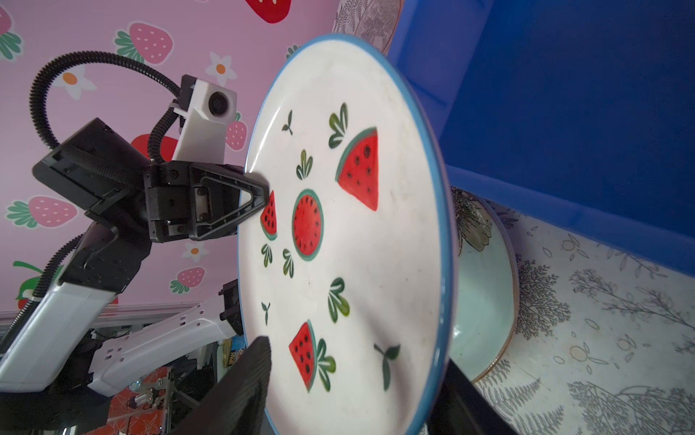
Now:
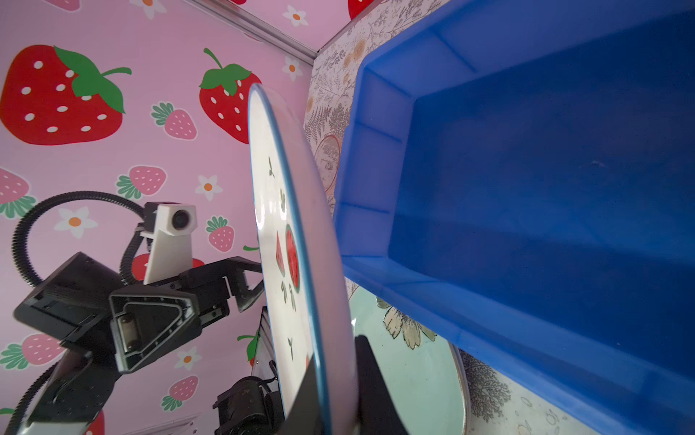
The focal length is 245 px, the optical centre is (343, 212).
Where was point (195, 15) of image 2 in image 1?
out of view
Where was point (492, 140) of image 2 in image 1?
out of view
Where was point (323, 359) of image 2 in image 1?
moved
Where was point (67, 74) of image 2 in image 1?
out of view
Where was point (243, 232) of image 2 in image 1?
hidden
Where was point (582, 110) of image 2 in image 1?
out of view
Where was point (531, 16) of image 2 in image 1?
out of view
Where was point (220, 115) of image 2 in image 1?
out of view
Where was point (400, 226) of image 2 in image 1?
[458, 124]
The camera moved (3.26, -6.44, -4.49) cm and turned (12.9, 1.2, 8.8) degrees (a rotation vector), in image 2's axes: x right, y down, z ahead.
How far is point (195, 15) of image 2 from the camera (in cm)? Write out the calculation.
Same point in image 1: out of view, so can't triangulate
Estimated depth: about 58.3 cm
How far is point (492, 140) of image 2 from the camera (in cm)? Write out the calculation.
Same point in image 1: out of view, so can't triangulate
Estimated depth: about 24.9 cm
